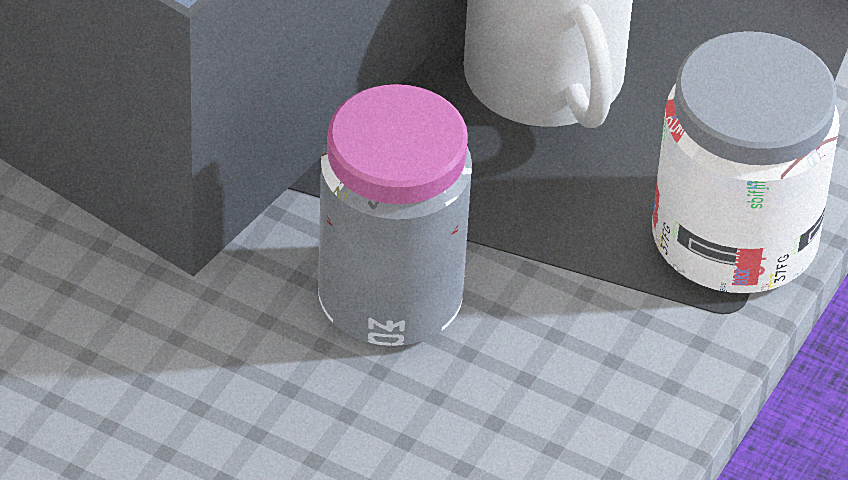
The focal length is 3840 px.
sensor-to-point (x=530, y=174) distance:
6 feet
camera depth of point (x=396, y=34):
6 feet
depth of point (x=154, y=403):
6 feet
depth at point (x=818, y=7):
6 feet
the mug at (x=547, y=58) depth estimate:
6 feet
